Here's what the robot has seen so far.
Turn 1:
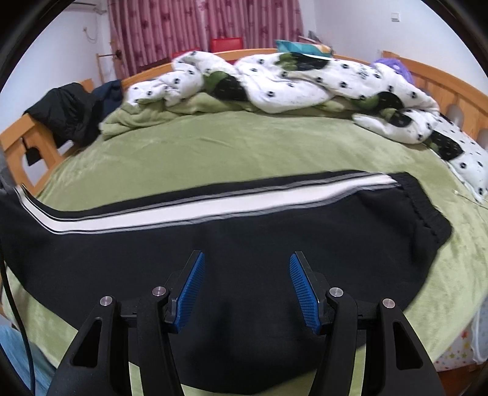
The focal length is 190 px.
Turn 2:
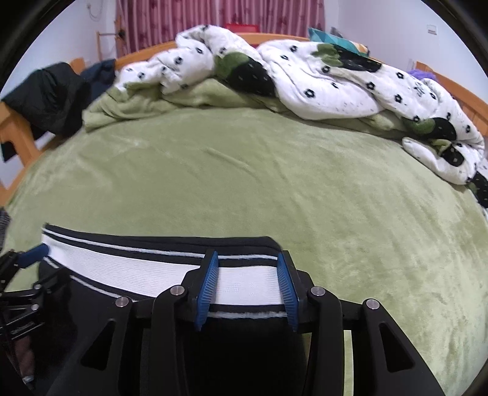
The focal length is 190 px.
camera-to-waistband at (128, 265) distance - 11.5 centimetres
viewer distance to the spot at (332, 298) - 7.0 centimetres
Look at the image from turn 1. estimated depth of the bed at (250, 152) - 41.2 centimetres
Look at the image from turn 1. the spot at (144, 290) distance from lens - 16.4 centimetres
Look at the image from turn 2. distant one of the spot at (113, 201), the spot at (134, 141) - the spot at (134, 141)
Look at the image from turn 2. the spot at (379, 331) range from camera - 4.7 centimetres
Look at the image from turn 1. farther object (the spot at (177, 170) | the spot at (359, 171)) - the spot at (177, 170)
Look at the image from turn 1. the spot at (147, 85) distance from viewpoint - 74.3 centimetres
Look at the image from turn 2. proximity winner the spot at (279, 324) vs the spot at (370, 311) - the spot at (370, 311)
